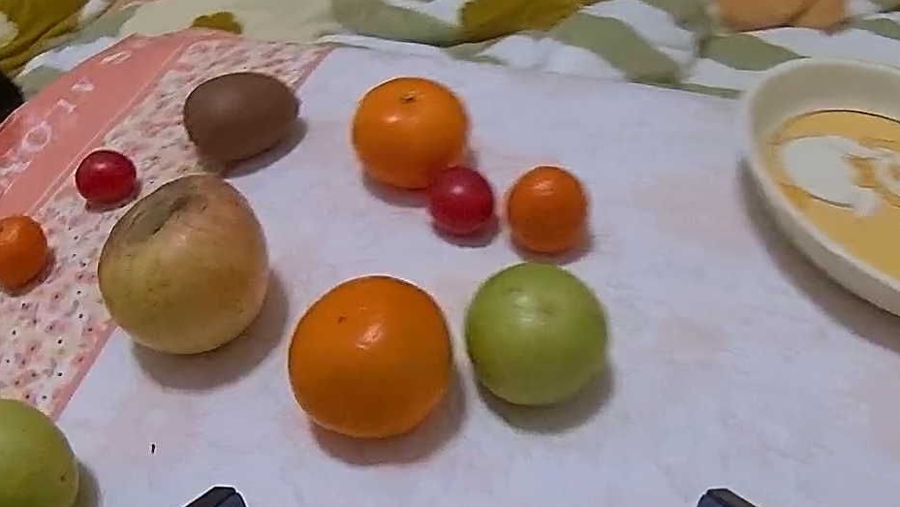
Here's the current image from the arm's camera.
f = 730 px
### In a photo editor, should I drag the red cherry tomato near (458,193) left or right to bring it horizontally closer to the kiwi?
left

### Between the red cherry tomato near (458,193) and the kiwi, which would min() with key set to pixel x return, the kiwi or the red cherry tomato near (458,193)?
the kiwi

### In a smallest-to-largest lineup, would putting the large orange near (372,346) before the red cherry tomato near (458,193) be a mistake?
yes

